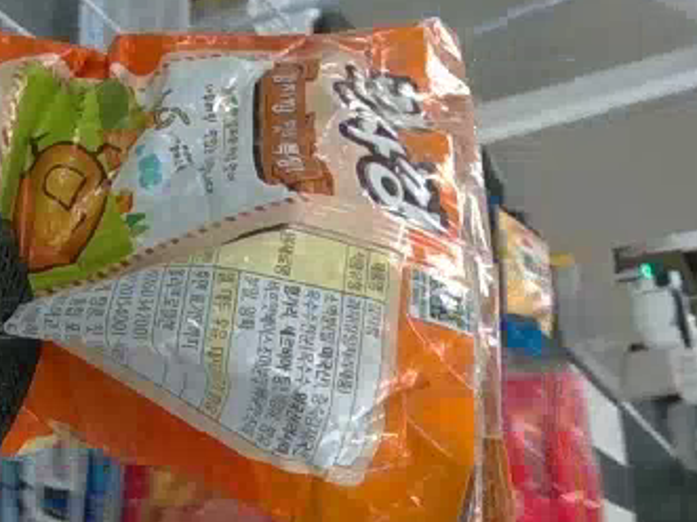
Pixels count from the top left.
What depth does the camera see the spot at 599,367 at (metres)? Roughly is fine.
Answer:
Somewhere near 6.49 metres.
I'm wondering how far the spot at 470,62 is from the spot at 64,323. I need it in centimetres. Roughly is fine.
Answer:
Around 173 centimetres.
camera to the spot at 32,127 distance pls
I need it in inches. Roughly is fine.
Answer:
Its depth is about 9 inches.
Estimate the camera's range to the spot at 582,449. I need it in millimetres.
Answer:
343 millimetres, roughly.
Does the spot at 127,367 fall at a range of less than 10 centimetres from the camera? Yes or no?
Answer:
No
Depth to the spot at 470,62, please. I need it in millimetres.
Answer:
Roughly 1814 millimetres from the viewpoint.
